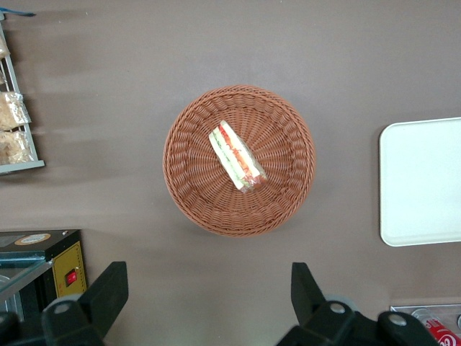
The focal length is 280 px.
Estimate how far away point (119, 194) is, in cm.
61.0
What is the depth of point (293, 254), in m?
0.622
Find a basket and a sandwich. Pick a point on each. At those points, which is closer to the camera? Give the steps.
Basket: at (264, 120), depth ≈ 56.4 cm
Sandwich: at (247, 174), depth ≈ 47.0 cm
Compare the depths: 47.0 < 56.4
Closer: sandwich
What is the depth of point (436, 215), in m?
0.599
